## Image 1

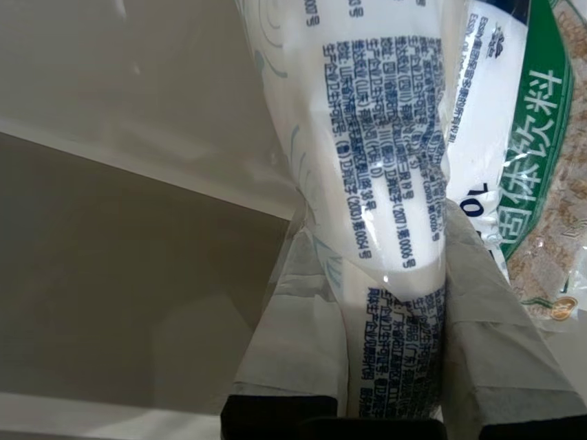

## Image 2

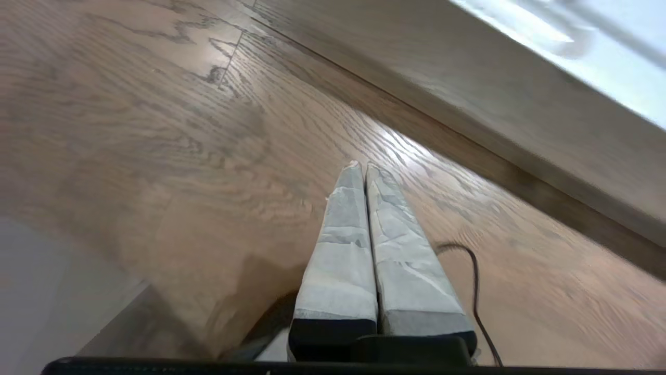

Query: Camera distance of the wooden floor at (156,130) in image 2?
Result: 75.1 cm.
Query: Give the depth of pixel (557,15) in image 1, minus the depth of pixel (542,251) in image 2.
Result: -60.5 cm.
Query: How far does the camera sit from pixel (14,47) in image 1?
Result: 24.5 cm.
